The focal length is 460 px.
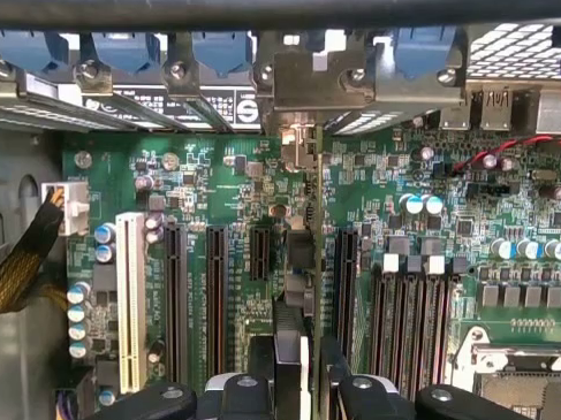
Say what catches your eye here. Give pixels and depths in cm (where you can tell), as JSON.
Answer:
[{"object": "gpu", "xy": [297, 284]}, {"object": "motherboard", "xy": [203, 180], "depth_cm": 21.6}, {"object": "CPU socket", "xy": [521, 381], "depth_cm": 22.6}]

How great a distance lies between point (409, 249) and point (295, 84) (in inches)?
5.18

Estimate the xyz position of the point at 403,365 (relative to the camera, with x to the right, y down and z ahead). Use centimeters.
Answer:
(6.1, 7.7, 22.3)

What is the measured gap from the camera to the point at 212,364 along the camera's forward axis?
0.712ft

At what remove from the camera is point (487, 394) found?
0.226 m

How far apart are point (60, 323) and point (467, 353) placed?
0.205 m

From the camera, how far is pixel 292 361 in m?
0.130

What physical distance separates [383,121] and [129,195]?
0.128m

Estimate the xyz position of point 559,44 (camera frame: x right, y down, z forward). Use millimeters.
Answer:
(52, -31, 88)

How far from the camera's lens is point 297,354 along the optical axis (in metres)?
0.132

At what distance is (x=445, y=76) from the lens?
0.341 feet

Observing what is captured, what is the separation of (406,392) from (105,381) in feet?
0.491

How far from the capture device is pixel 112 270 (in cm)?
21.3

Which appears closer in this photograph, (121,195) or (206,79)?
(206,79)

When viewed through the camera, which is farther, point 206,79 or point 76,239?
point 76,239

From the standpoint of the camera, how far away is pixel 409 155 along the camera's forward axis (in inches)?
8.56

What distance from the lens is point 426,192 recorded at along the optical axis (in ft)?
0.719

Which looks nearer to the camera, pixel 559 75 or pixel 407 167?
pixel 559 75
